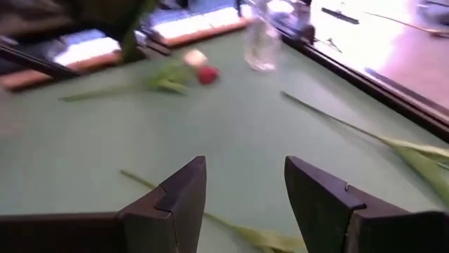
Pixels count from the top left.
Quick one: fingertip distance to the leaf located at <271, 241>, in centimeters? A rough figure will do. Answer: 15 centimetres away.
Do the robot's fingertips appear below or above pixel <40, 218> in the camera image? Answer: In the camera image, the robot's fingertips are above pixel <40, 218>.
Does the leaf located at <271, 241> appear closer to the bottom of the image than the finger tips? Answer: Yes.
